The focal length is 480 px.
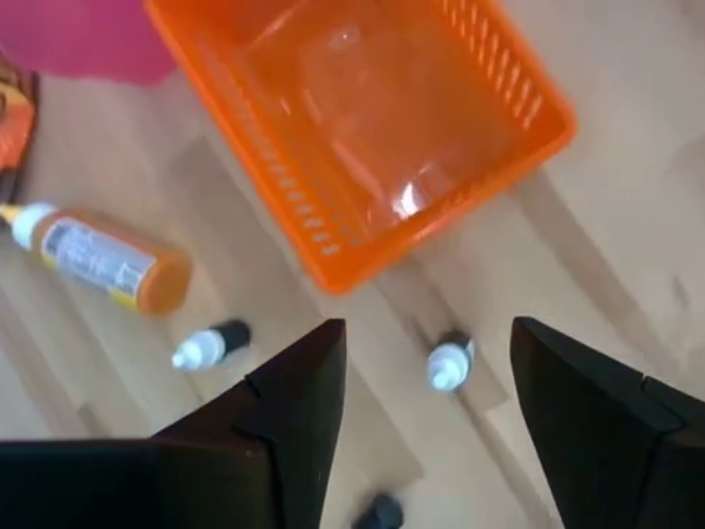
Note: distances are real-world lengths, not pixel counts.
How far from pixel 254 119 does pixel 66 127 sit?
15.5cm

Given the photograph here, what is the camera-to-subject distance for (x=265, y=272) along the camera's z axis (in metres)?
0.262

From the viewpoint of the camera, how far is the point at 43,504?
1.52 inches

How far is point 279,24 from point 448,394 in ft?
0.667

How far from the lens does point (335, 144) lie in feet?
0.784

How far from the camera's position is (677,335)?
0.198 metres

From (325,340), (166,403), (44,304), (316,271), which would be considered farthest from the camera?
(44,304)

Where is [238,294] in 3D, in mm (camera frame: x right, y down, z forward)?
(-62, 17, 269)

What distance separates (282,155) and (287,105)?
1.72 inches

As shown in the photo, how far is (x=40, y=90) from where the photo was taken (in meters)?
0.300

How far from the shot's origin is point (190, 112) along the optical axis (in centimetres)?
26.8

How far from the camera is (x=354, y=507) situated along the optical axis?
25.9 centimetres

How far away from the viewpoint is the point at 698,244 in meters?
0.192

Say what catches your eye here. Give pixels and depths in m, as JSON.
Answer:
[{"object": "orange basket", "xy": [367, 103], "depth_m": 0.232}, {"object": "tiny white-capped bottle", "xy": [447, 362], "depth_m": 0.194}]

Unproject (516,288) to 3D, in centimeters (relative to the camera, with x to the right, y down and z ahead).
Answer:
(7.7, 1.1, 21.9)

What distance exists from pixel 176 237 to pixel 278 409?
0.233m

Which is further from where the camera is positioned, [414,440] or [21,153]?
[21,153]

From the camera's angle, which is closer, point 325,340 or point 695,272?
point 325,340
